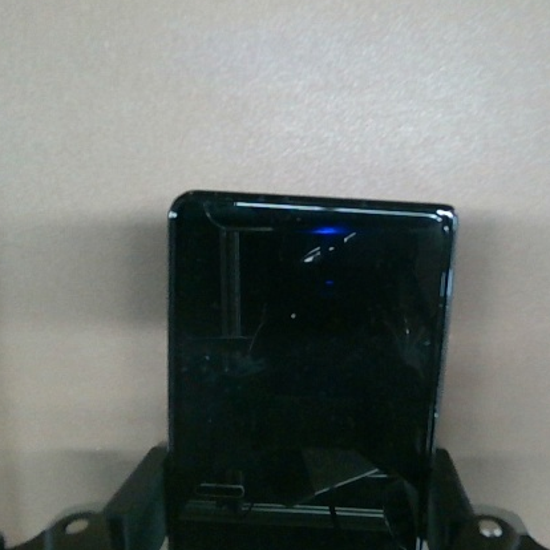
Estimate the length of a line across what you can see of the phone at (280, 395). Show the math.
True size ~ 6.9 cm
Opposite edges: (169, 395), (439, 396)
Size in the image = sqrt((439 - 169)**2 + (396 - 395)**2) = 270 px
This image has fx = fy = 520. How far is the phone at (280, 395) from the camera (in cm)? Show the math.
Depth = focal length * true size / size in the image = 520 * 6.9 / 270 = 13.3 cm
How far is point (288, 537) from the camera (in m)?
0.138
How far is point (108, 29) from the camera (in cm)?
13.3
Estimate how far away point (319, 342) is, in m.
0.129
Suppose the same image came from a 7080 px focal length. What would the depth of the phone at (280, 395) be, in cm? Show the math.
Depth = focal length * true size / size in the image = 7080 * 6.9 / 270 = 180.9 cm
